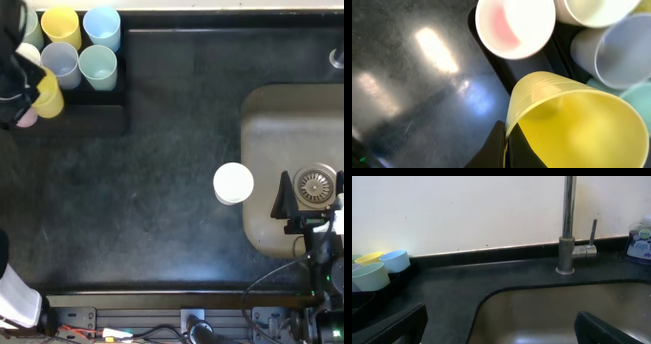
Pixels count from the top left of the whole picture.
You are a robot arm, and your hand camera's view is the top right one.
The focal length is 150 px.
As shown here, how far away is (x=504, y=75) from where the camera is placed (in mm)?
252

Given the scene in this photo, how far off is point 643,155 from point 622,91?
0.480 ft

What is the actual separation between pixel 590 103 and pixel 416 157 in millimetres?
312

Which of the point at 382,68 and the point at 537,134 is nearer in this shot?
the point at 537,134

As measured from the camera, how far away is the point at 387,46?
0.751 ft

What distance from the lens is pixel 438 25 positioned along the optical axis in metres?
0.22

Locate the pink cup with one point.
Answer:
[515,25]

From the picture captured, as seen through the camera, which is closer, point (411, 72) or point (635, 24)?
point (635, 24)

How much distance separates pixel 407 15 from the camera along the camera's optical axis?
219 millimetres

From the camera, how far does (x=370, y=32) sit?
0.730 feet

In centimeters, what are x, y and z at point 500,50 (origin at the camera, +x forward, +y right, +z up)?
(15.3, 0.2, 3.4)

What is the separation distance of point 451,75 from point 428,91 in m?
0.05

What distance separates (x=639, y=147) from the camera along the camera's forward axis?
0.307ft

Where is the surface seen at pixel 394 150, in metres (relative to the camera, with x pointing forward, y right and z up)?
(0.282, -0.198, -0.124)

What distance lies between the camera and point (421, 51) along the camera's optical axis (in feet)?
0.77

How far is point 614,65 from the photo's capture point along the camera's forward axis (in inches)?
8.06

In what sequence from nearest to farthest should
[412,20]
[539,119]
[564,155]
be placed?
[564,155] < [539,119] < [412,20]

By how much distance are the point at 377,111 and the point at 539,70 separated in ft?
0.93
